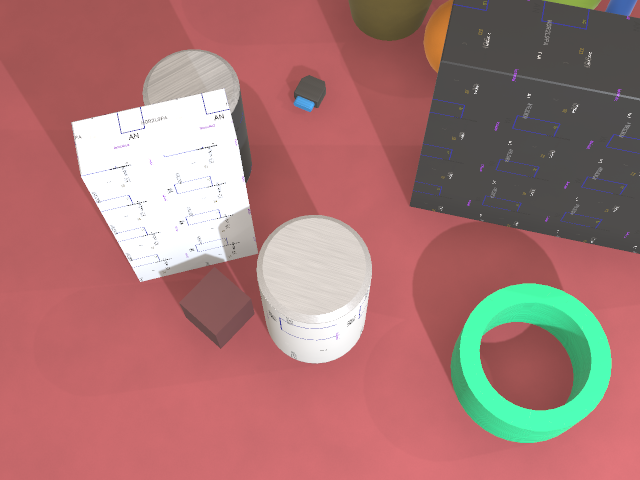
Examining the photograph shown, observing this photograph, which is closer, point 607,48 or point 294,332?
point 607,48

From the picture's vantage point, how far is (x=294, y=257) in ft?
1.915

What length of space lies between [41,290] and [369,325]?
25.0 cm

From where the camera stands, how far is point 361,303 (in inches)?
23.04

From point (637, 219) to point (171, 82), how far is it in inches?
13.41

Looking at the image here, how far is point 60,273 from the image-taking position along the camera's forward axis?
69.7 cm

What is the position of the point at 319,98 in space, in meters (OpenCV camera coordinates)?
(0.000, -0.115, 0.741)

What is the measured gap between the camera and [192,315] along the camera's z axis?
649mm

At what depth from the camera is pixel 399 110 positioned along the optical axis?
74.9 cm

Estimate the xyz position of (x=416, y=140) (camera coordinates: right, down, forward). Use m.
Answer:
(0.078, -0.080, 0.739)

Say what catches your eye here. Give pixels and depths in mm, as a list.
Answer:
- box (169, 183): 559 mm

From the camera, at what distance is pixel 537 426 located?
1.985 feet

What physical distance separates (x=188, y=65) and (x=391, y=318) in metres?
0.236

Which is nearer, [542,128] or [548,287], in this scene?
[542,128]

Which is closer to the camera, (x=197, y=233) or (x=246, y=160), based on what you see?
(x=197, y=233)

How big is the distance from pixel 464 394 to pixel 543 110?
0.681 ft

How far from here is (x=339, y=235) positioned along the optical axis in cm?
58.9

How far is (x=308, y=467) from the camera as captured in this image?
64.3 centimetres
